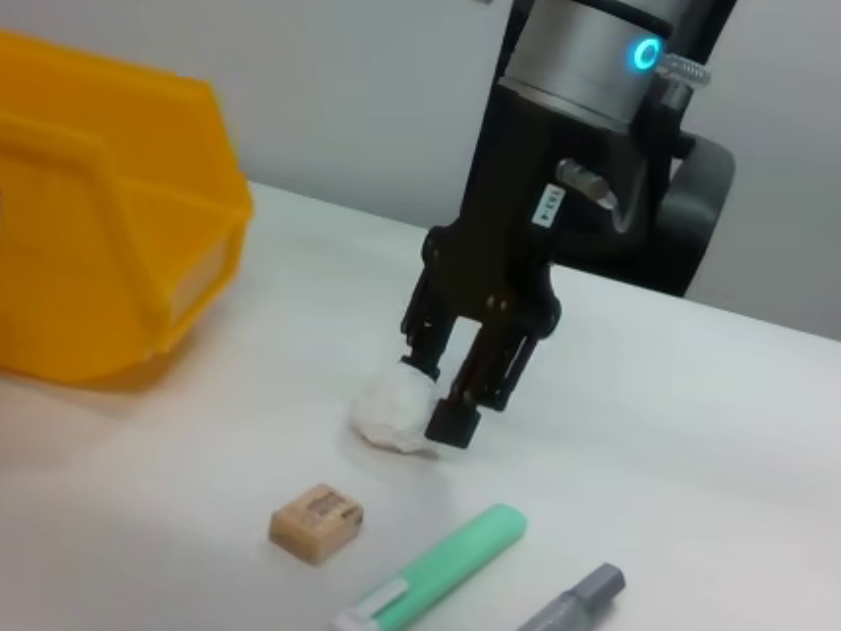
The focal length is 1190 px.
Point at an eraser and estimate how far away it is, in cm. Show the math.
Position in the image: (323, 519)
Edges: (284, 548), (348, 499)
Size in the image = √((348 − 284)² + (548 − 499)²) = 81 px
Actual size ≈ 3.2 cm
Distance = focal length × actual size ÷ size in the image = 1190 × 3.2 ÷ 81 = 47.0 cm
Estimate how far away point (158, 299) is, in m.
0.490
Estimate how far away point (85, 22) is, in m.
0.861
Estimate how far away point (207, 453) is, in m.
0.495
